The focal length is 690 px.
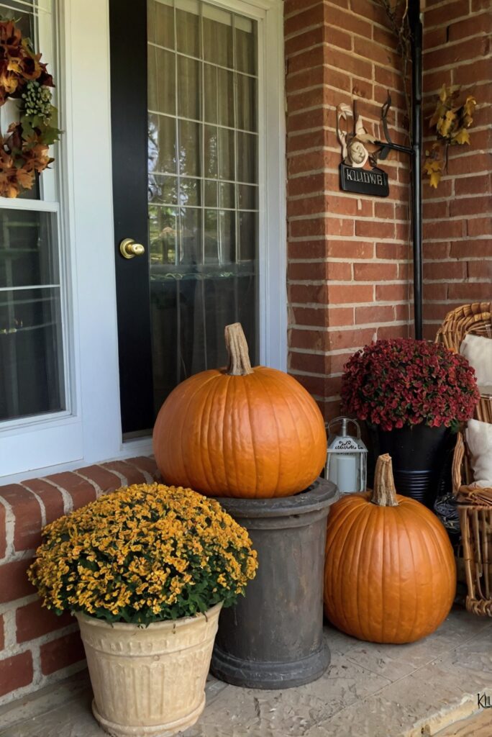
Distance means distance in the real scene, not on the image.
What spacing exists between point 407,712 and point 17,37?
2014 millimetres

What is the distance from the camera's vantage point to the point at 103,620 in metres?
1.54

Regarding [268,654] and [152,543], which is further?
[268,654]

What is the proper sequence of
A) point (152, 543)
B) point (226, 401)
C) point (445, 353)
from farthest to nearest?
1. point (445, 353)
2. point (226, 401)
3. point (152, 543)

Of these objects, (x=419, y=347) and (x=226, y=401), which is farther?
(x=419, y=347)

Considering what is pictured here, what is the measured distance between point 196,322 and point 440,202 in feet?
3.78

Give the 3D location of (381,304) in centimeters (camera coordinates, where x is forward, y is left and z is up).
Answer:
(278, -55, 26)

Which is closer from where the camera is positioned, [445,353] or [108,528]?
[108,528]

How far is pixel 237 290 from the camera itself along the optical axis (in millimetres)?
2605

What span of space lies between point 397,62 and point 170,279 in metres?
1.34

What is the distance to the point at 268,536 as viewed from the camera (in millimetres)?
1802

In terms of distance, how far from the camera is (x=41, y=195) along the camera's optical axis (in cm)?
203

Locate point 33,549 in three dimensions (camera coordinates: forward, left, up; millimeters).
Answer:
(1777, 551, -469)

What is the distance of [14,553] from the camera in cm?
175

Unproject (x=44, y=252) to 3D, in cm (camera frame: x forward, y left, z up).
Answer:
(206, 60, 35)

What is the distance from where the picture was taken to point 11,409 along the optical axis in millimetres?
2023

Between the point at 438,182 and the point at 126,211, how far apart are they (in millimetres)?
1326

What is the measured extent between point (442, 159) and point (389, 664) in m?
1.92

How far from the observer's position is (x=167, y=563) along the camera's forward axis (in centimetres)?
152

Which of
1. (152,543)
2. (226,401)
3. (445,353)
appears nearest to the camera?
(152,543)

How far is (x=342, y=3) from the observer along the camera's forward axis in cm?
257

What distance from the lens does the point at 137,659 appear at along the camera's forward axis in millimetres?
1558

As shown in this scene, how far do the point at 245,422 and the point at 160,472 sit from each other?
1.38 feet
